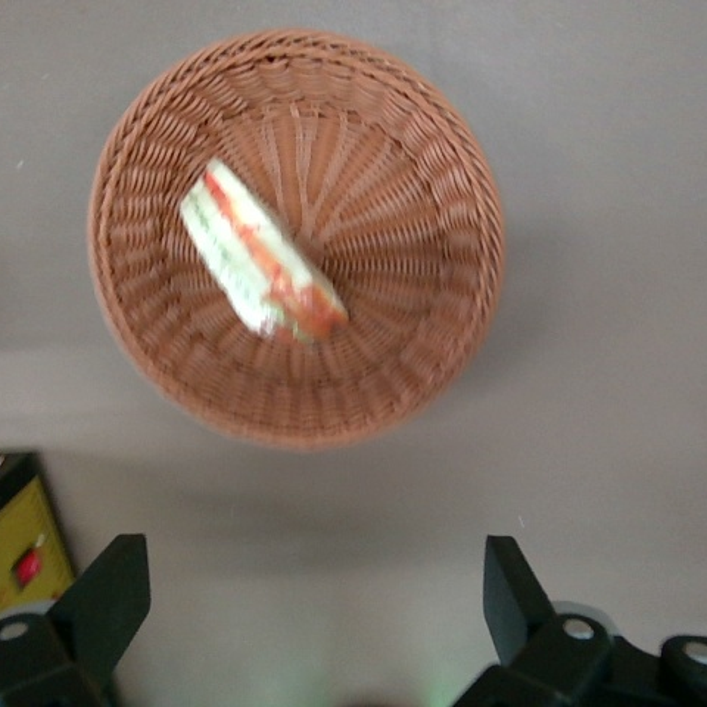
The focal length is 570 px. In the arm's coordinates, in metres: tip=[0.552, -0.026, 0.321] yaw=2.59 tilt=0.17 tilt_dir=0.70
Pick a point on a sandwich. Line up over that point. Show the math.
Sandwich: at (262, 255)
Where the gripper would land: (366, 300)
Offset right in the image ≈ -0.059 m
Offset up in the image ≈ 0.050 m
Image right, in the arm's axes = (cos(yaw), sin(yaw)) = (cos(2.59), sin(2.59)) = (-0.852, 0.524)
Image up, in the arm's axes = (-sin(yaw), cos(yaw)) = (-0.524, -0.852)
Move = offset right × image right + offset up × image up = -0.059 × (-0.852, 0.524) + 0.050 × (-0.524, -0.852) = (0.024, -0.074) m
Goal = tip + move = (0.552, -0.026) + (0.024, -0.074) = (0.576, -0.100) m
Distance to move = √(0.024² + (-0.074)²) = 0.078 m
Already lined up (within 0.02 m)? 0.078 ≥ 0.02, so no
